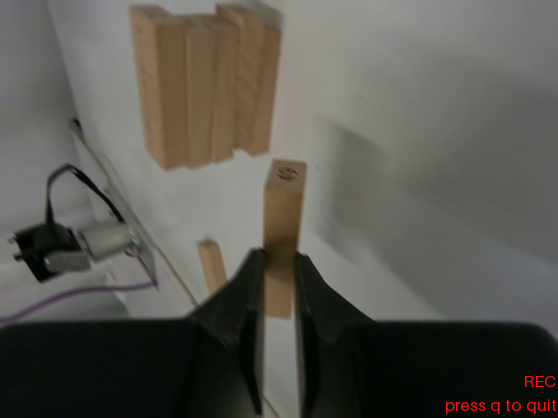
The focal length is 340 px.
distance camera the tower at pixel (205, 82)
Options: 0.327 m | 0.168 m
0.168 m
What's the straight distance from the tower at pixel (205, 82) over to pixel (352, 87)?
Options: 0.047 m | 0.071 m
0.071 m
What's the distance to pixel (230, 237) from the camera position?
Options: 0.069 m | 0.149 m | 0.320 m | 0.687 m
0.320 m
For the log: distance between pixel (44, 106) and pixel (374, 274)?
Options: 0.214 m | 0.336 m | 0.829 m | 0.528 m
0.829 m
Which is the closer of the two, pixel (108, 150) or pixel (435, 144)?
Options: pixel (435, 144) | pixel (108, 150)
pixel (435, 144)
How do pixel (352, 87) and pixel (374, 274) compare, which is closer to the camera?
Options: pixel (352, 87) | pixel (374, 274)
pixel (352, 87)
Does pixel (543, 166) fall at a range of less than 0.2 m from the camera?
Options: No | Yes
Yes
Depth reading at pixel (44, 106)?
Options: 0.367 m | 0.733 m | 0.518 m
0.733 m
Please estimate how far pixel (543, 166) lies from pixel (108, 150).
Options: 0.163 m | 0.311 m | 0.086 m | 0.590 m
0.590 m
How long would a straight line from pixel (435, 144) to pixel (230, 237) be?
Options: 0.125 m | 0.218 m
0.218 m
